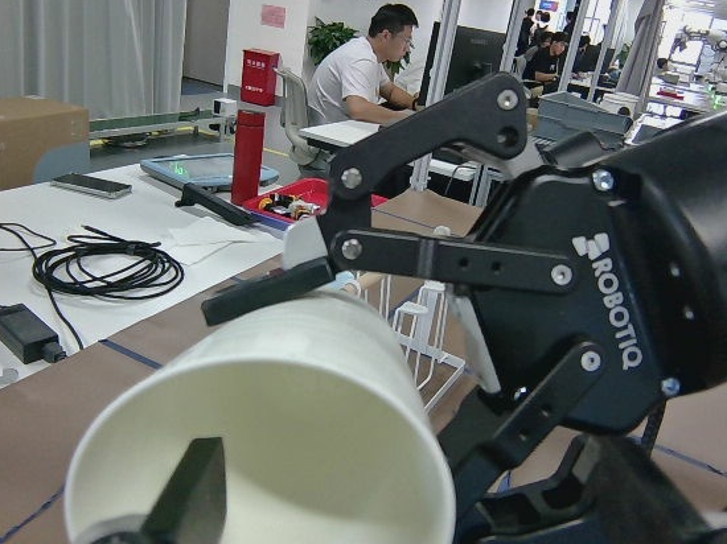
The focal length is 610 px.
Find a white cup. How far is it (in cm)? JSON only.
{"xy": [304, 386], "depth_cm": 17.5}
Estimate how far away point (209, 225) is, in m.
1.288
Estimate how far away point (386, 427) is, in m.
0.161
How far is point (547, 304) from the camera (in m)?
0.174
